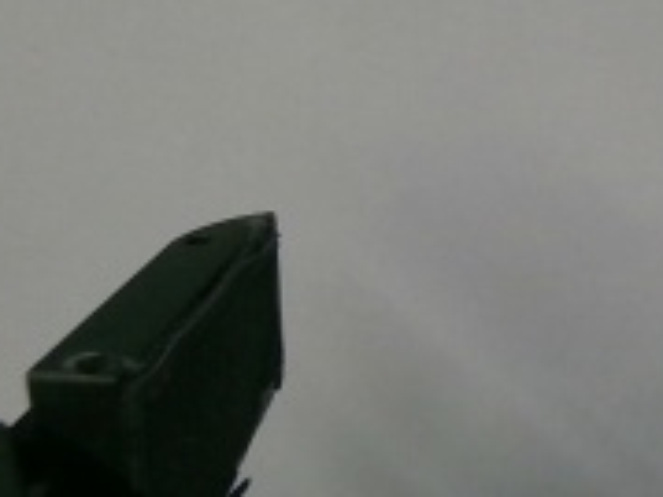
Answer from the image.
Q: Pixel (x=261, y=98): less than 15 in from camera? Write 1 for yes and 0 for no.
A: 1
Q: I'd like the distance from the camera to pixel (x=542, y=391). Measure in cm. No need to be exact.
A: 14 cm.
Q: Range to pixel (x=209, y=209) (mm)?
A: 180 mm.
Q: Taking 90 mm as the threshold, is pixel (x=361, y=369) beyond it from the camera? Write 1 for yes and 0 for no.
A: 1
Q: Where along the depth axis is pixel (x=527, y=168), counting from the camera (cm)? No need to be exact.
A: 17 cm.
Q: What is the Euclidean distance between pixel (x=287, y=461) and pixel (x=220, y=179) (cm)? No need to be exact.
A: 7 cm.
